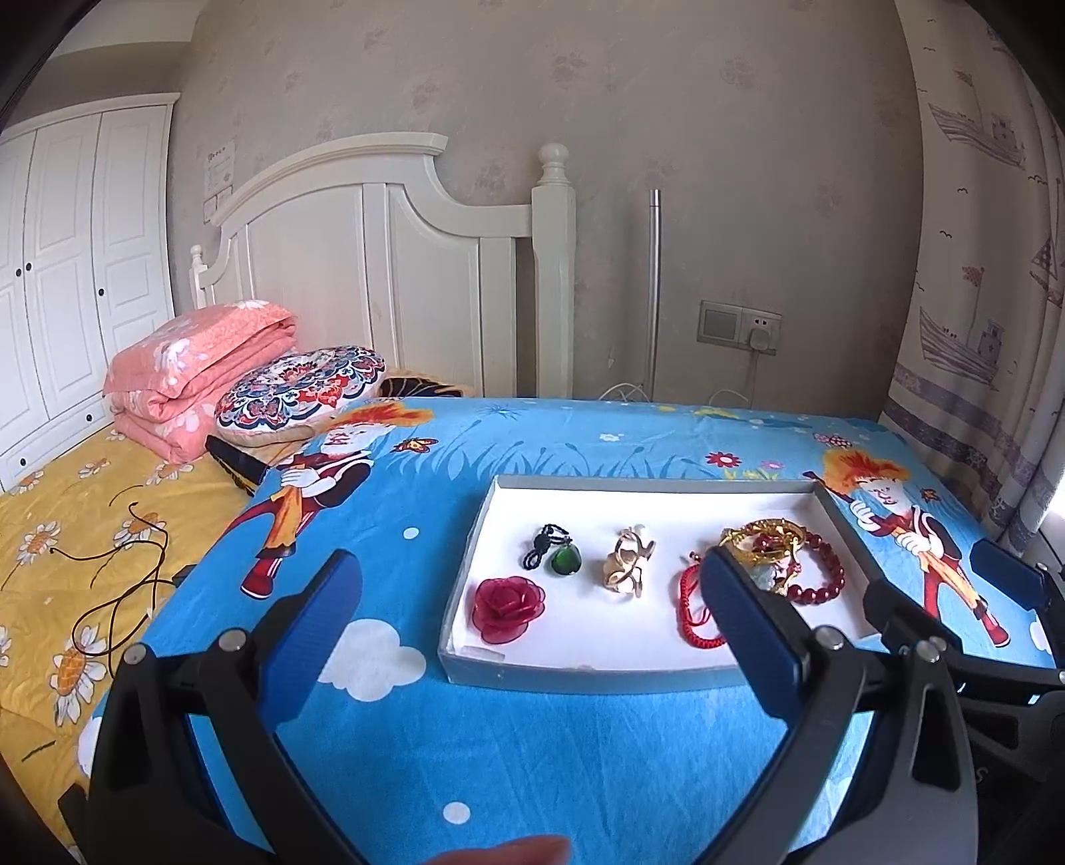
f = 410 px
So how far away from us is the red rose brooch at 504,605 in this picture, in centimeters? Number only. 22.3
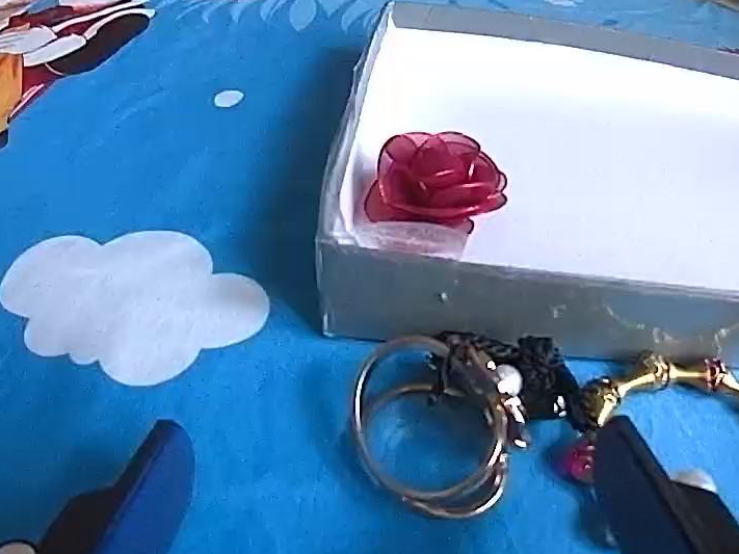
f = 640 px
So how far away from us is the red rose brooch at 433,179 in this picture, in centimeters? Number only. 18.8
